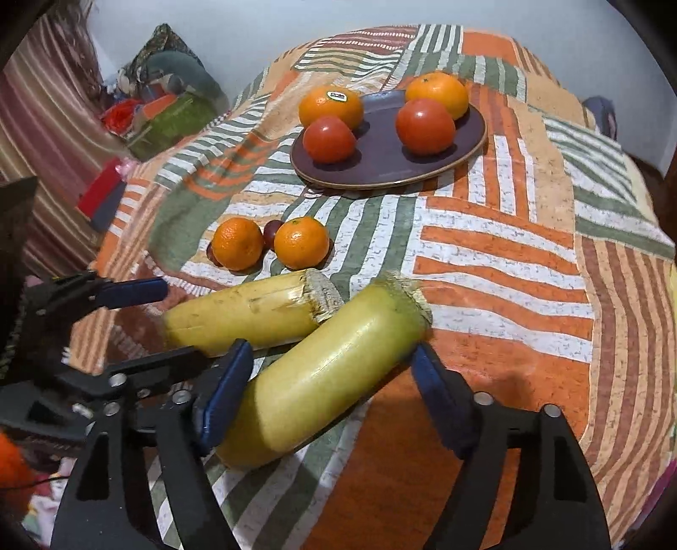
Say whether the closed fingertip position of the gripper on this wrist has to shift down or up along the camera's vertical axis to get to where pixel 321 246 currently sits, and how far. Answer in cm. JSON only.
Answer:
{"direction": "up", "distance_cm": 5.7}

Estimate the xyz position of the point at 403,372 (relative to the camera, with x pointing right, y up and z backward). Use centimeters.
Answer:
(3.2, -4.1, -10.9)

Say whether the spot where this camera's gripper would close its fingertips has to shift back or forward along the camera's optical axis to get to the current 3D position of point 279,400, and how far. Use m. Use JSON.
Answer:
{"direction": "back", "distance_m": 0.038}

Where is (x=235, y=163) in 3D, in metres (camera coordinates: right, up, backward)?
(-0.123, 0.150, -0.297)

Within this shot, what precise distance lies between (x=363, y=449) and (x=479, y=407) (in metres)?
0.054

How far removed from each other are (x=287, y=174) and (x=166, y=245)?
0.467 feet

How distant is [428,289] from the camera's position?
12.7cm

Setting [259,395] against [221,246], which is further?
[221,246]

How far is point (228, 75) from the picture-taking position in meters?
1.095

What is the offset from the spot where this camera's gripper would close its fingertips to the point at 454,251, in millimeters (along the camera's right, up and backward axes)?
(71, 53, -10)

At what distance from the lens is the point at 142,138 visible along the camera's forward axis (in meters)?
1.048

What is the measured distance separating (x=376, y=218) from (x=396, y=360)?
10.2 centimetres

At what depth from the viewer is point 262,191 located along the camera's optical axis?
0.762 feet

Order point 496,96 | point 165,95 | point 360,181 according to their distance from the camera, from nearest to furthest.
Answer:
point 360,181
point 496,96
point 165,95

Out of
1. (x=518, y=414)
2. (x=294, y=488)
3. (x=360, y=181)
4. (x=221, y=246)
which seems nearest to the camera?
(x=518, y=414)

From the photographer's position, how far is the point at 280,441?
0.288 ft

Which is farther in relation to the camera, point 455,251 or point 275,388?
point 455,251

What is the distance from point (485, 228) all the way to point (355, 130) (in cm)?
17.6

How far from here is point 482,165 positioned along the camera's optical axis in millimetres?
162

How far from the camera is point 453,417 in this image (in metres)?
0.067

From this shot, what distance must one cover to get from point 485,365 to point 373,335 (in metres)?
0.054

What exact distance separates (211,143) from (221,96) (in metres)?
1.353

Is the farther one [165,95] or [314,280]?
[165,95]

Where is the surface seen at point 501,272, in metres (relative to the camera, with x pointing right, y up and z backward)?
(0.096, 0.004, -0.125)

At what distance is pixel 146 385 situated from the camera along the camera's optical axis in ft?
0.279

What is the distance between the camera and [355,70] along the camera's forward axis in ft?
1.143

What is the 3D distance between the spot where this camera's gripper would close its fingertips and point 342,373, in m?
0.035
